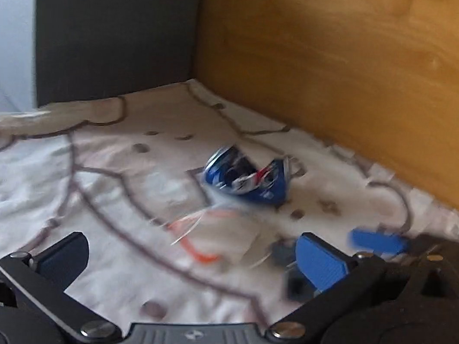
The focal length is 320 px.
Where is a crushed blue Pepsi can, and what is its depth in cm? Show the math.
Location: (228, 172)
Edges: (206, 165), (289, 184)
Apparent span = √((289 − 206)² + (184 − 165)²) = 85 px
True span ≈ 9.9 cm
Distance = focal length × true span / apparent span = 320 × 9.9 / 85 = 37.3 cm
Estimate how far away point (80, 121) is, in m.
0.516
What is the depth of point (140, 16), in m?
0.549
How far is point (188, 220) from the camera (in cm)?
30.6
